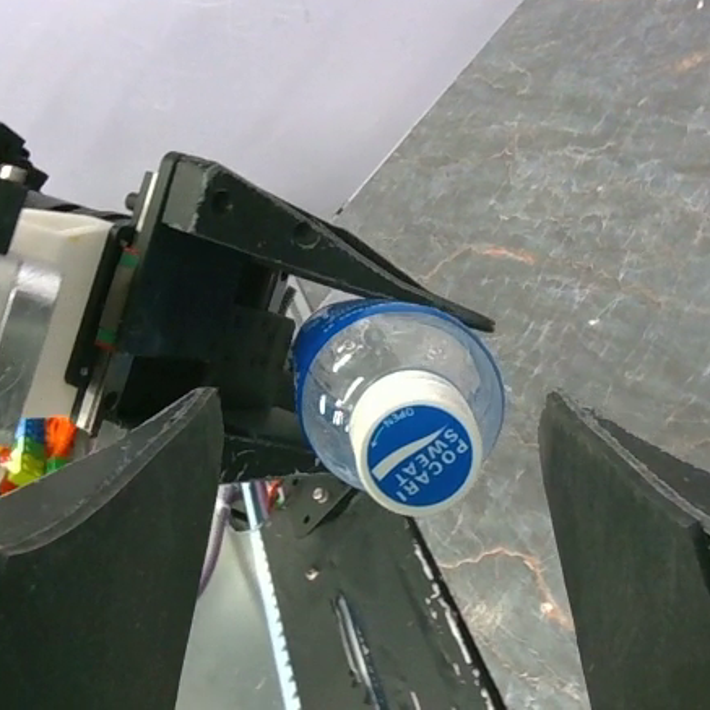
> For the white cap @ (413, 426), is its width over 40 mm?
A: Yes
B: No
B: No
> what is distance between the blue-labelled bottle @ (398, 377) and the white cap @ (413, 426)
17 mm
